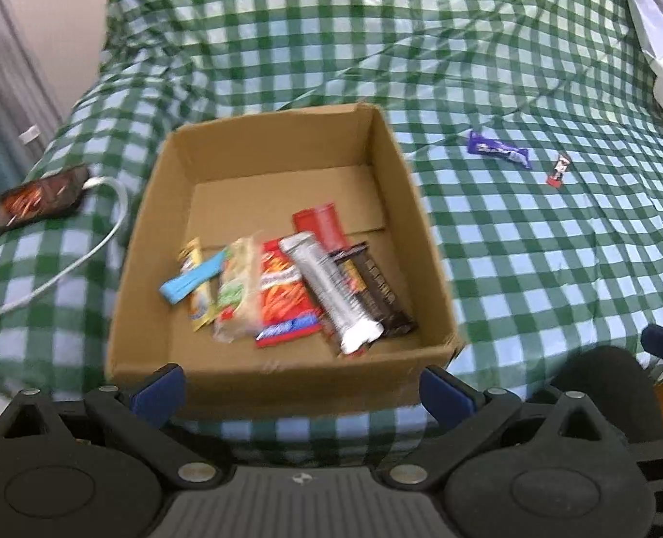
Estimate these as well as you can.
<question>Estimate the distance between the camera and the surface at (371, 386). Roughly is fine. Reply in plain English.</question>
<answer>Measured from the camera, the surface at (371, 386) is 28 cm away.</answer>
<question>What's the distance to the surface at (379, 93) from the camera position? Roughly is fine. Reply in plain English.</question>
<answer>The picture puts the surface at (379, 93) at a depth of 60 cm.</answer>
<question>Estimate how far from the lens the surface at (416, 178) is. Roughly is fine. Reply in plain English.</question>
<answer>Measured from the camera, the surface at (416, 178) is 53 cm away.</answer>
